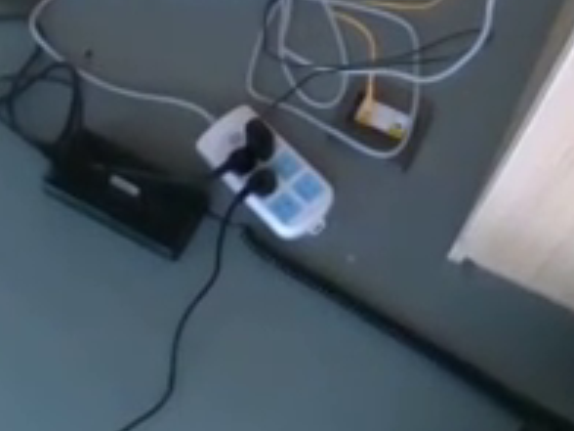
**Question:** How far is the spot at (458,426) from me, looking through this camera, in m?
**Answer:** 1.053

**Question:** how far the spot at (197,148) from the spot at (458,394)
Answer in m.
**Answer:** 0.396

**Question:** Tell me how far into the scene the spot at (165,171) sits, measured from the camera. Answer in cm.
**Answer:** 111.9

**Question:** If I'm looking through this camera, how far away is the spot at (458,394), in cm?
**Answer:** 106.7

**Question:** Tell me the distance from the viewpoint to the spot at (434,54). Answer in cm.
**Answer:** 119.7

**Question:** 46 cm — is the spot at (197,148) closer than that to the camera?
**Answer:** No

